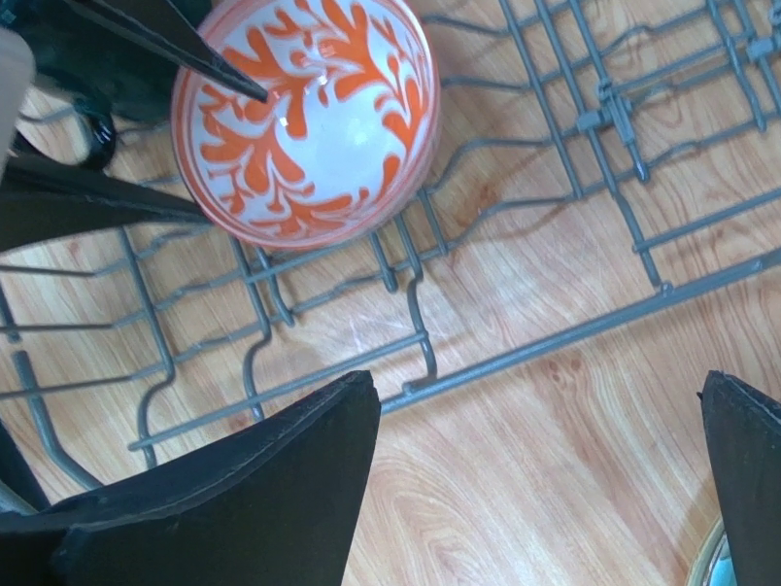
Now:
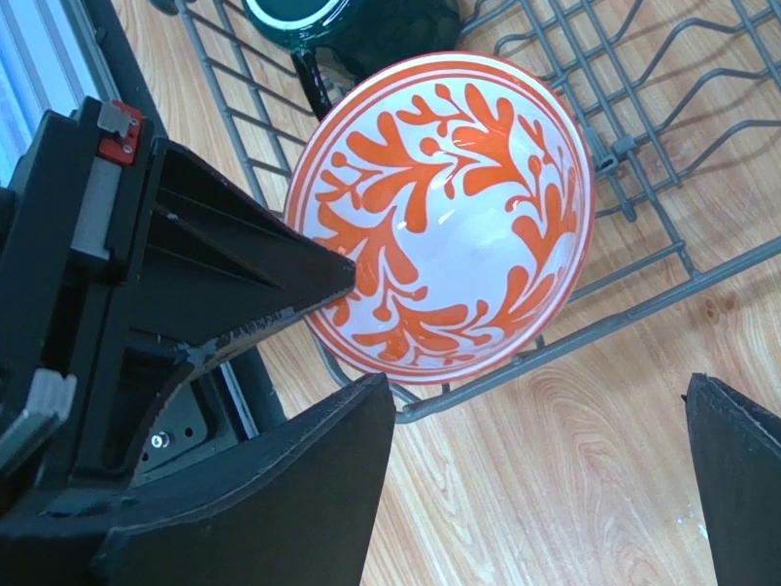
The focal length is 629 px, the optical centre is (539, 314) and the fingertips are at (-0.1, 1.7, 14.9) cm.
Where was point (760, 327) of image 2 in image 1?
[611, 386]
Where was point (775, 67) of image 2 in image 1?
[560, 137]
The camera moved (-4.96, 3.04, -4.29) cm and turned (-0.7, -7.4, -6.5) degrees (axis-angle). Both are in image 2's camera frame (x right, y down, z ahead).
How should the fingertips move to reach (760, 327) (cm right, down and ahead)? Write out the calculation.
Same point in image 1: (611, 386)
Lens distortion: small
With the camera's turn undone = (611, 386) rotated by (0.7, 7.4, 6.5) degrees = (686, 392)
Parallax in x = 686 - 760 = -74 px
Pixels from centre = 686 - 539 = 147 px
Depth = (focal length * move right - pixels from centre * move ahead) / parallax = (629 * (-4.96) - 147 * (-4.29)) / (-74) = (-3119.84 - (-630.63)) / (-74) = -2489.21 / (-74) = 33.6 cm
Right of the camera = (x - centre x) * depth / focal length = (760 - 539) * 33.6 / 629 = 11.8 cm
Down from the camera = (y - centre y) * depth / focal length = (327 - 314) * 33.6 / 629 = 0.7 cm
From the fingertips = (right, down, depth) - fingertips = (11.8, 0.7, 33.6) - (-0.1, 1.7, 14.9) = (11.9, -1.0, 18.7) cm
Between the fingers? no
